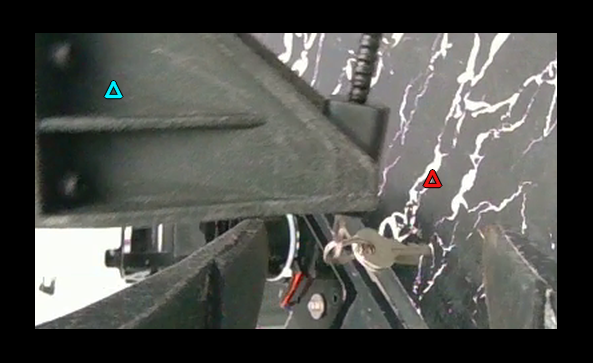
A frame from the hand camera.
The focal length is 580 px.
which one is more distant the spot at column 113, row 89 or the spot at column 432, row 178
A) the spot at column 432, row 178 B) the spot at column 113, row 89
A

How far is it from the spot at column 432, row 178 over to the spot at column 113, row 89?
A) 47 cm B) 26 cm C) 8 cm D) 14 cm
B

